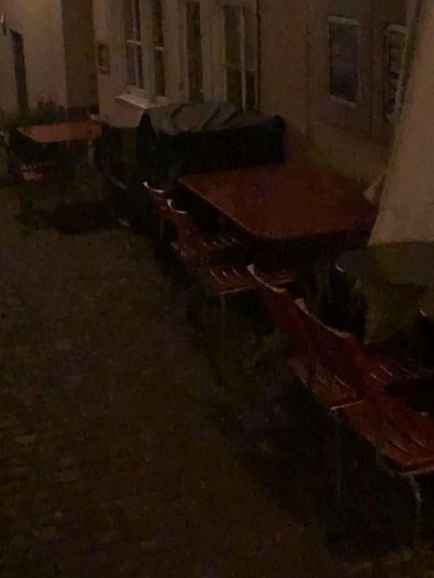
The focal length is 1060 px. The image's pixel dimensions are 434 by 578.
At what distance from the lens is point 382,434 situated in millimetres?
2804

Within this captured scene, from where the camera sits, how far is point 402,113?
366 cm

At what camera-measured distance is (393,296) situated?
3.33 m

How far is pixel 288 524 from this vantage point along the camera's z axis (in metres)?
3.30

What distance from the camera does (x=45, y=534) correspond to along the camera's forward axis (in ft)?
11.0

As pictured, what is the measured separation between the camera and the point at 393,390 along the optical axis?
10.4 feet

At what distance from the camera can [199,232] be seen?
4.61 m

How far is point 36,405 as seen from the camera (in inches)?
177

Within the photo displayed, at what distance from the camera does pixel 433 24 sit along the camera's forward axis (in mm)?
3683
